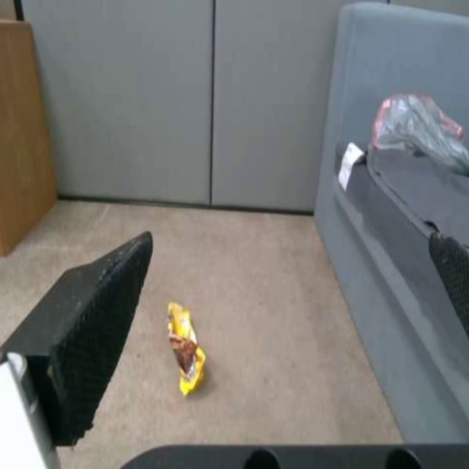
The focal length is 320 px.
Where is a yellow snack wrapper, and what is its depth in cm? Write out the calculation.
Location: (190, 355)
Endpoints: (172, 350), (197, 344)
Size in the image = √((197 − 172)² + (350 − 344)²) = 26 px
True size ≈ 5.1 cm
Depth = focal length × true size / size in the image = 320 × 5.1 / 26 = 62.8 cm
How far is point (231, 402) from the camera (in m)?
0.604
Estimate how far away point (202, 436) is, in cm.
54.9
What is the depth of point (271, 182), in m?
1.232
